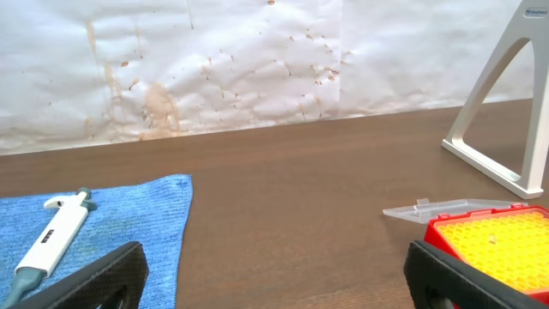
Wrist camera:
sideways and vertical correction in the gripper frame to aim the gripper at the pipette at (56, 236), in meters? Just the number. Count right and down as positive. (-0.258, 0.154)
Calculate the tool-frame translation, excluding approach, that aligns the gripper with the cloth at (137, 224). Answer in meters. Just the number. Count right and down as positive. (-0.181, 0.164)
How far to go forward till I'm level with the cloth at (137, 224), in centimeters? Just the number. 19.7
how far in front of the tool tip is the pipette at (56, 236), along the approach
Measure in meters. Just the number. 0.158
